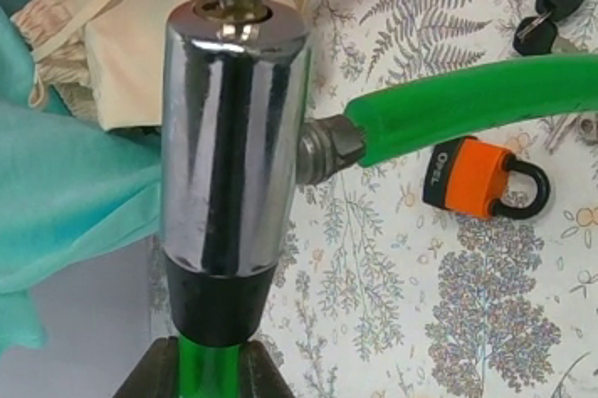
Q: Two claims: the cylinder @ (239, 66) is to the left of the orange padlock, or the cylinder @ (239, 66) is to the right of the orange padlock, from the camera's view. Which direction appears in the false claim: left or right?
A: right
Q: If the cylinder @ (239, 66) tows the orange padlock behind it, which way is the pair heading in the image, left or right?
A: left
Q: Towing the orange padlock and the cylinder @ (239, 66) away from the lens together, is the cylinder @ (239, 66) the trailing one?
A: yes
